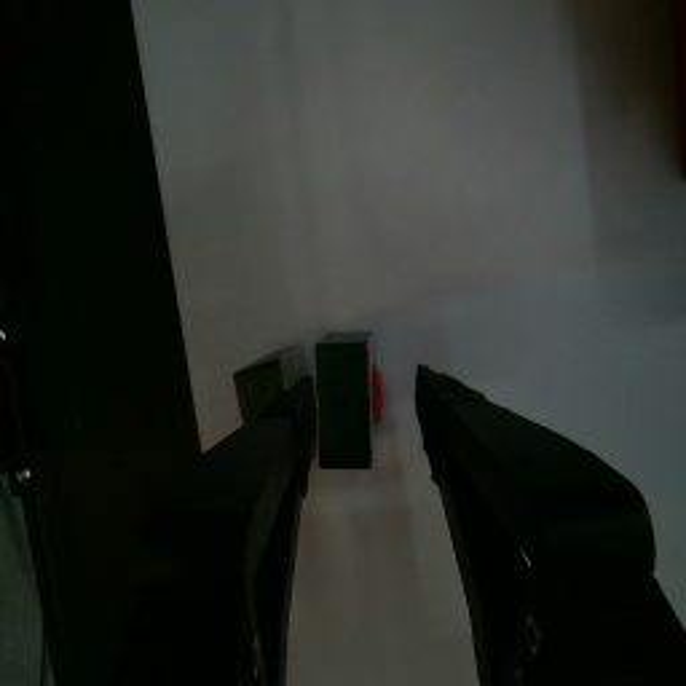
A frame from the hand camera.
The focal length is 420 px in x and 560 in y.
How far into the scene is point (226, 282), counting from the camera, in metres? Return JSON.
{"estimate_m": 0.191}

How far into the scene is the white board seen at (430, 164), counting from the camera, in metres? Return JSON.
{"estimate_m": 0.175}

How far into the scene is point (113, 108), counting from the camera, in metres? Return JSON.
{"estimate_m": 0.189}

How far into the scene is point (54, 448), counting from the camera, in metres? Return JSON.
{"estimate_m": 0.210}

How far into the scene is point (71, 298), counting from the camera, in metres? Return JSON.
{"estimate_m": 0.201}

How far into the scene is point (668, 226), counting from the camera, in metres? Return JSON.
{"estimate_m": 0.166}

